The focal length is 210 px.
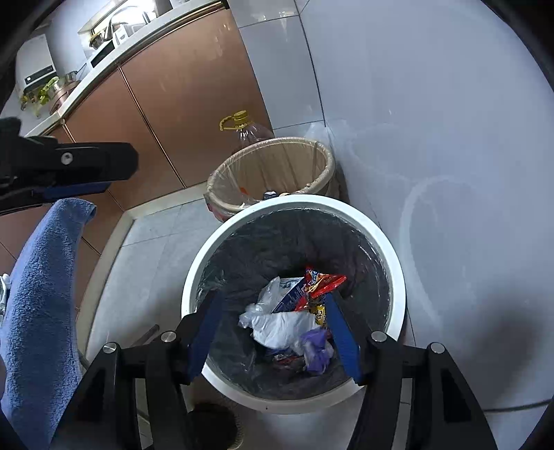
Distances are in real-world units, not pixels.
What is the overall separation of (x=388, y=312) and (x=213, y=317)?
0.167 m

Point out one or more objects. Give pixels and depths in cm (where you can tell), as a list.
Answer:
- crumpled purple wrapper (317,346): 27.4 cm
- blue cloth (38,305)
- red snack packet (322,280): 33.6 cm
- white plastic bag (280,325): 29.8 cm

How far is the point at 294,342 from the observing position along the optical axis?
0.286 metres

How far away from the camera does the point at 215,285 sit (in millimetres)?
274

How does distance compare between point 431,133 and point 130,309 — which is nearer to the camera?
point 431,133

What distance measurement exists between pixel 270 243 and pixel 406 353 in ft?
0.894

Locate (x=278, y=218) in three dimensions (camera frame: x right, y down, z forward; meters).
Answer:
(0.006, -0.032, 0.296)

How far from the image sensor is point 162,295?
66.5cm

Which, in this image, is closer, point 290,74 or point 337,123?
point 337,123

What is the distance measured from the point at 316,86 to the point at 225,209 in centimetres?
38.2

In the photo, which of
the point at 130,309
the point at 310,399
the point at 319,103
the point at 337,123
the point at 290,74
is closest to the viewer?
the point at 310,399

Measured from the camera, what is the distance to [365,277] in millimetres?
262

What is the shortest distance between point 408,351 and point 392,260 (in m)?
0.145

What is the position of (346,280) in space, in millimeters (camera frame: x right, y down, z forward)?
(118, 64, 328)

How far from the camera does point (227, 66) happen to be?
497mm

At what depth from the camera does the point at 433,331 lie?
128 mm

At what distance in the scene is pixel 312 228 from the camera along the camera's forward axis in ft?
0.980

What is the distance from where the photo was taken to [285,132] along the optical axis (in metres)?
0.533
